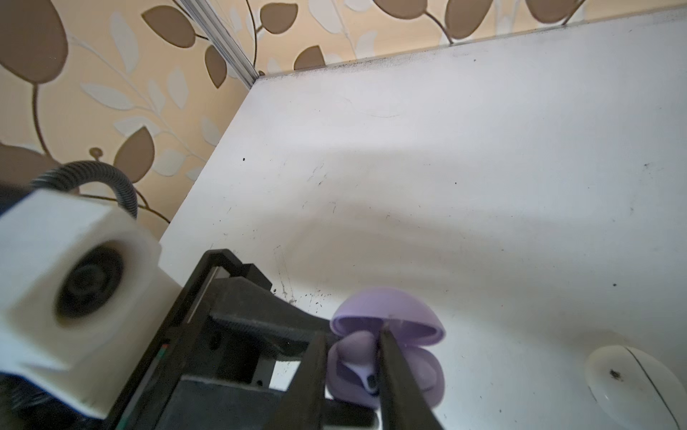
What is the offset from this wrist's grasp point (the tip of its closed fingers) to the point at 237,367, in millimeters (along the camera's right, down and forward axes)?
(-62, 31, 37)

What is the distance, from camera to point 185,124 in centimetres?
55.2

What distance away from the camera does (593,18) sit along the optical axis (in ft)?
1.153

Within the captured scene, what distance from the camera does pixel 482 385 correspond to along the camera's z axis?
0.685ft

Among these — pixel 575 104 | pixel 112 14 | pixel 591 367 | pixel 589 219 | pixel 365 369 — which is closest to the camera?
pixel 365 369

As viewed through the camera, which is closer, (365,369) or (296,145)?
(365,369)

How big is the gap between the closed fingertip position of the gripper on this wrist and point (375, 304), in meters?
0.018

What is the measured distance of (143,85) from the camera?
0.476 meters

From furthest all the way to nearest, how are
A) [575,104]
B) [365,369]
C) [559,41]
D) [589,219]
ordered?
[559,41] > [575,104] > [589,219] > [365,369]

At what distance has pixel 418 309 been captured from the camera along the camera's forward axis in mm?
98

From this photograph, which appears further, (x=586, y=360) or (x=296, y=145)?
(x=296, y=145)

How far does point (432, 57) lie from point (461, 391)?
0.451 m

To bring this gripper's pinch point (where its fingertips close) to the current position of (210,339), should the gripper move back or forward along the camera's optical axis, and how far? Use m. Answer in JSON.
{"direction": "forward", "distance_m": 0.021}

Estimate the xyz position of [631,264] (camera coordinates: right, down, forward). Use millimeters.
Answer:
(242, 46, 208)

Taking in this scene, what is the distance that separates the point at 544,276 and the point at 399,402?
23.6 cm

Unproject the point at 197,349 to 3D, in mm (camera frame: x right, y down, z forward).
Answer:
(-69, 59, 108)

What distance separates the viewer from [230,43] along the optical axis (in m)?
0.596

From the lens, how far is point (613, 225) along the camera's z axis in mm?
225

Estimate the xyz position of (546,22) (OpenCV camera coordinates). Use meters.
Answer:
(0.303, -0.272, 0.375)

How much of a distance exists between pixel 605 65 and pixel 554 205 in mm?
202

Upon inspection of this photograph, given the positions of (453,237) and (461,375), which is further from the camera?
(453,237)

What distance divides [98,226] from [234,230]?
0.370 m

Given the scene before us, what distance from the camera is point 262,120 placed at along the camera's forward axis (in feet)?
1.724

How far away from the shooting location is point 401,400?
0.204 ft

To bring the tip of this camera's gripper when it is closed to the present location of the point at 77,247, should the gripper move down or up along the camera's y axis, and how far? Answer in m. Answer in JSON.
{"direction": "up", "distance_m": 0.042}

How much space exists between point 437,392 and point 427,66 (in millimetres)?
447

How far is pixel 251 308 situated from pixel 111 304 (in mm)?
53
